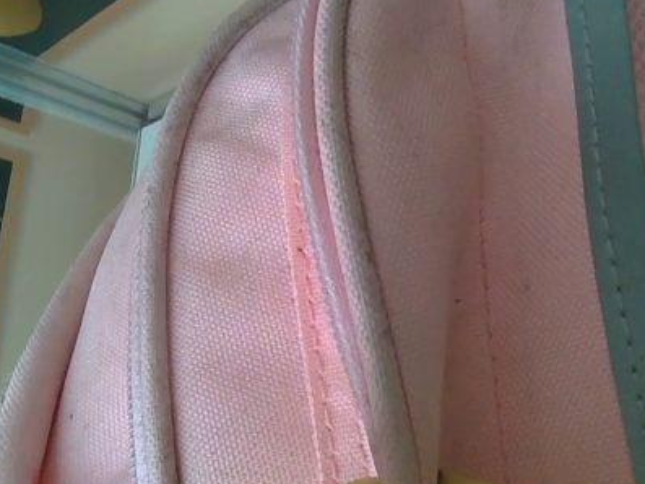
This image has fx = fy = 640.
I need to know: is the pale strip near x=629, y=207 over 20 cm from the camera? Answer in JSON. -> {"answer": false}
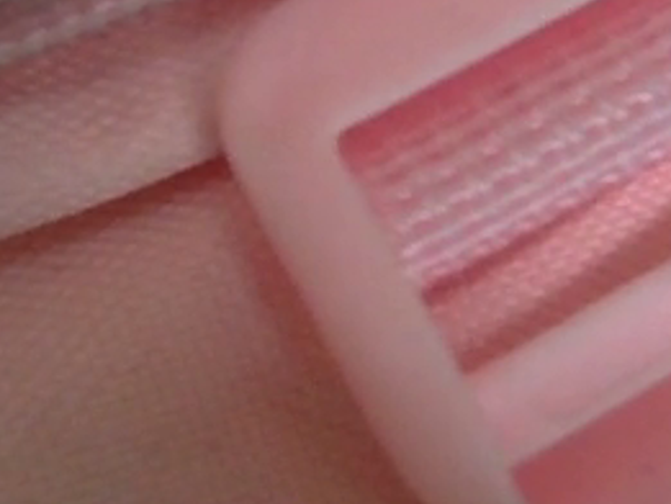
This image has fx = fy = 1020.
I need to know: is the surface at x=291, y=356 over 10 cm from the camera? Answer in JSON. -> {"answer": false}
